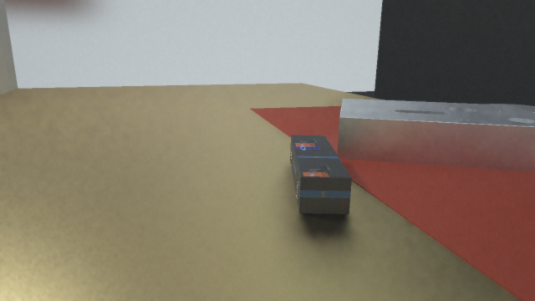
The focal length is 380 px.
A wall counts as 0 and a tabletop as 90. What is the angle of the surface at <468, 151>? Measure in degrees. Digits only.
0

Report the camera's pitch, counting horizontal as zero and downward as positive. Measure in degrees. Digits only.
15

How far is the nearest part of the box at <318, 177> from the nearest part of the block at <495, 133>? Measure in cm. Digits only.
1.9

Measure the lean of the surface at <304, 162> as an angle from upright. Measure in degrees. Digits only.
90

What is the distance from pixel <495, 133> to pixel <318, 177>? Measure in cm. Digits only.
21.0

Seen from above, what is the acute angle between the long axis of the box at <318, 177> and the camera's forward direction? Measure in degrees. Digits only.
0

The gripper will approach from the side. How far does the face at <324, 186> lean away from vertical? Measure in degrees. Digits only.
0

